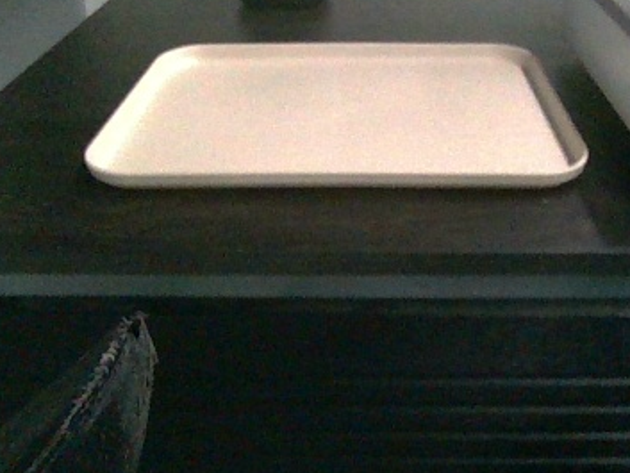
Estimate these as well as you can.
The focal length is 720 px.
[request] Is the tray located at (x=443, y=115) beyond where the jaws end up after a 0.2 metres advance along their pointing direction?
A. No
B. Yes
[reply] B.
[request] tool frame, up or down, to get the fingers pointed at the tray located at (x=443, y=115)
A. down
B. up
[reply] A.
